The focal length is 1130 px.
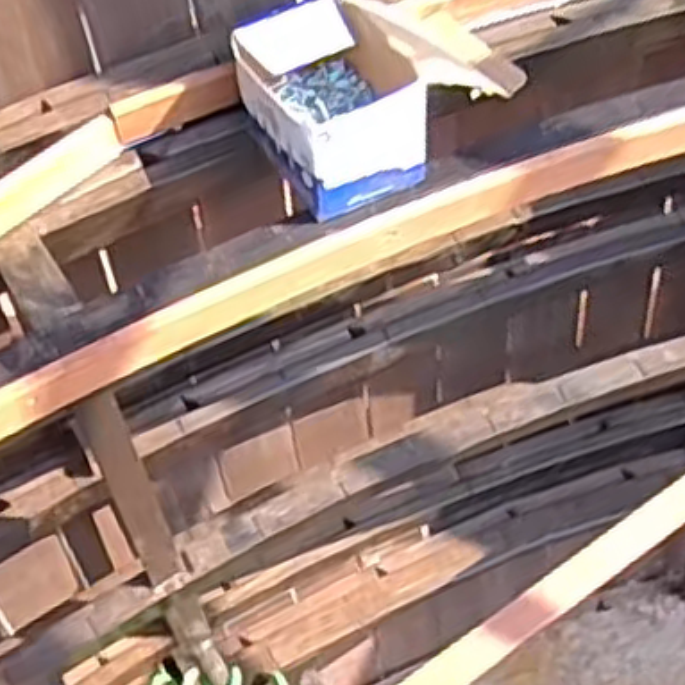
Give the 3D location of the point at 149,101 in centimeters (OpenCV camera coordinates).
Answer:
(-13.8, -17.2, 79.3)

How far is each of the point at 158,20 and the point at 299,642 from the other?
673 millimetres

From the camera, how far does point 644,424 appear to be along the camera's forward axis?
1280mm

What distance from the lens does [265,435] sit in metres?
1.103

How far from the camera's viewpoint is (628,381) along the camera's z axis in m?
1.031

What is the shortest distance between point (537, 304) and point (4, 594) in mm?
595

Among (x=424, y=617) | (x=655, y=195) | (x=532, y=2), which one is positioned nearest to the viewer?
(x=532, y=2)

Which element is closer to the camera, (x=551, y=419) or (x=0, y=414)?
(x=0, y=414)

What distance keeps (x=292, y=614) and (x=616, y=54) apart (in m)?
0.660

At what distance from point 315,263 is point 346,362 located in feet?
0.899

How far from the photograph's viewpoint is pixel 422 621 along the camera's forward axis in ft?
4.545

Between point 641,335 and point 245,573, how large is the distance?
1.640 feet

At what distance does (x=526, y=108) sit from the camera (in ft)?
3.315

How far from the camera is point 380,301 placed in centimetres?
105.9

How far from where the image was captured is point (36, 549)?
1.031 m

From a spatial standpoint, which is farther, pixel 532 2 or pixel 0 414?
pixel 532 2

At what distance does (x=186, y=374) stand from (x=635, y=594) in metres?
0.770

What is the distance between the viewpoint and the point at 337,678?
1.384 metres

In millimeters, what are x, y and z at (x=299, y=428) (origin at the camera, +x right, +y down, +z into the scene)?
(-43, 86, 1128)

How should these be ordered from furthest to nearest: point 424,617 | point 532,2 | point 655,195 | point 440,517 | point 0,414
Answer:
point 424,617
point 440,517
point 655,195
point 532,2
point 0,414

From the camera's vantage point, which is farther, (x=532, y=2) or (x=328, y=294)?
(x=328, y=294)

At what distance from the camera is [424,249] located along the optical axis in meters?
1.029

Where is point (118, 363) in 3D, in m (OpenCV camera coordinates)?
(-0.143, 0.014, 0.714)
